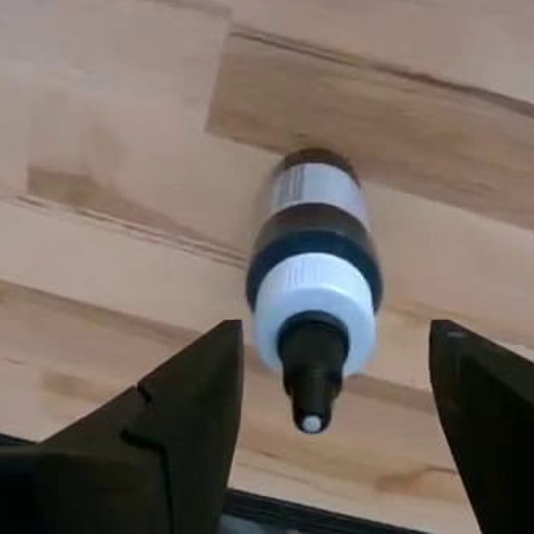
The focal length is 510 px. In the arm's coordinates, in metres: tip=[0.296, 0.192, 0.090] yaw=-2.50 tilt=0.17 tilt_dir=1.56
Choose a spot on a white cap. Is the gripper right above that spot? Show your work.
White cap: at (314, 282)
Spot straight below the gripper: (343, 339)
Error right in the image ≈ -0.007 m
Error up in the image ≈ 0.012 m
Image right, in the arm's axes = (cos(yaw), sin(yaw)) = (cos(-2.50), sin(-2.50)) = (-0.801, -0.598)
Image up, in the arm's axes = (-sin(yaw), cos(yaw)) = (0.598, -0.801)
Move = error right × image right + error up × image up = -0.007 × (-0.801, -0.598) + 0.012 × (0.598, -0.801) = (0.013, -0.005) m
Goal = tip + move = (0.296, 0.192) + (0.013, -0.005) = (0.309, 0.187) m
Distance to move = √(0.013² + (-0.005)²) = 0.014 m
Lined up (within 0.02 m)? 0.014 < 0.02, so yes
